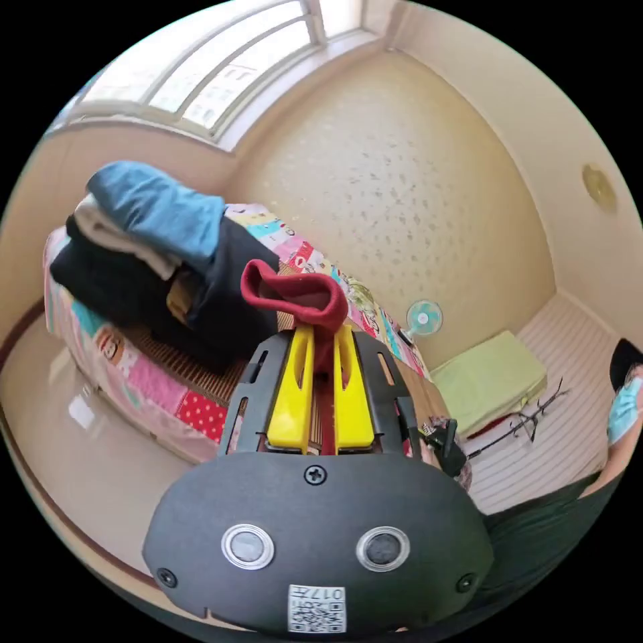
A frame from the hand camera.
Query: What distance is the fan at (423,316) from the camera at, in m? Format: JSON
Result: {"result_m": 1.89}
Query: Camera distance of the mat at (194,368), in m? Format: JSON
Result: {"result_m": 0.37}
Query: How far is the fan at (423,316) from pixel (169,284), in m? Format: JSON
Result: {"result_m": 2.12}
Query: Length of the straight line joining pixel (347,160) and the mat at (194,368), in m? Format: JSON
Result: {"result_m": 2.11}
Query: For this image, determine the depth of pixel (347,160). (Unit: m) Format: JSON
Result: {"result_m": 1.42}
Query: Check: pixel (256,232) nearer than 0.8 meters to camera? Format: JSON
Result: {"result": false}
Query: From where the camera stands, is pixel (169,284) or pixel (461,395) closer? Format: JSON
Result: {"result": "pixel (169,284)"}
